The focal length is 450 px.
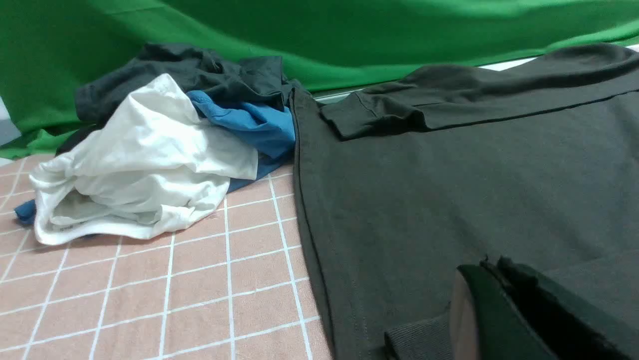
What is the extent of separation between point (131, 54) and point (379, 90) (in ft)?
1.085

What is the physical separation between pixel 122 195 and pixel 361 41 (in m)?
0.376

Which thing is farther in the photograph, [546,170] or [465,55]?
[465,55]

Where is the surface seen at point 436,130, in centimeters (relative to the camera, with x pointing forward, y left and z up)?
(50.5, -12.9, 6.2)

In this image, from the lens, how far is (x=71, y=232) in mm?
418

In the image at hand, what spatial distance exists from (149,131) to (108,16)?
241 mm

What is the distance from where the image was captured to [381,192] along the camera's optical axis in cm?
42.3

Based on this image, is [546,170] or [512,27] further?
[512,27]

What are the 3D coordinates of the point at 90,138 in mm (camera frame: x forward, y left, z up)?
(417, 212, 43)

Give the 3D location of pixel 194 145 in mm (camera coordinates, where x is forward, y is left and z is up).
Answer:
(429, 120, 38)

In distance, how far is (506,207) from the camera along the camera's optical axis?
382 mm

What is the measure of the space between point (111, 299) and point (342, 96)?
1.313ft

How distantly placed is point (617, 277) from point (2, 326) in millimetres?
440

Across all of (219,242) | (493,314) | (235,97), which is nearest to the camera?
(493,314)

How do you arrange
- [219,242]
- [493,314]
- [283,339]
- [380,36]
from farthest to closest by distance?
[380,36] > [219,242] > [283,339] > [493,314]

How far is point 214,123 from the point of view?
44.1cm

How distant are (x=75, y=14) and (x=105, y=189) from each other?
265 mm

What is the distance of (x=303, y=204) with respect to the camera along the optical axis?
1.378 ft

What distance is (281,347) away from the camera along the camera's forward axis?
29.1cm

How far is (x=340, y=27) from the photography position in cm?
60.6

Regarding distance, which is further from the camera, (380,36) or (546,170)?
(380,36)

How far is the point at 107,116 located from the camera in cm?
46.2

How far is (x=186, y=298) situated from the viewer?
337 mm
